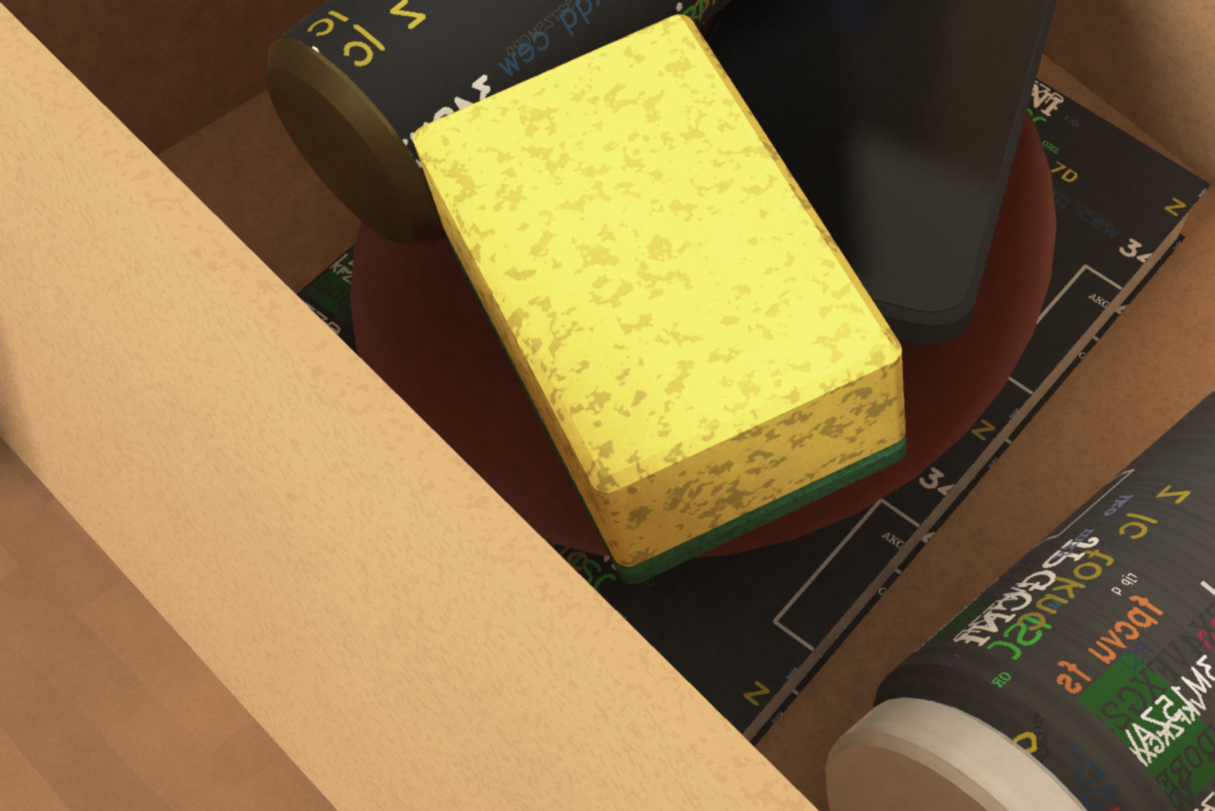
I'd like the distance from the camera to point (897,374). No need to be exact. 38 cm.
Are the camera and the sponge at pixel (665,296) separated by more than 70 cm? Yes or no? No.
How far does the sponge at pixel (665,296) sit from point (702,526)? No need to be exact. 4 cm.
camera to point (326,729) distance pls
No need to be exact. 45 cm.
Point (1037,146) is it farther from camera than point (560,650)? Yes or no? Yes.
Point (831,18) is further than point (702,526) by how much? No need to be exact. 11 cm.
how far is point (560,650) from point (897,374) in real life
No need to be exact. 9 cm.
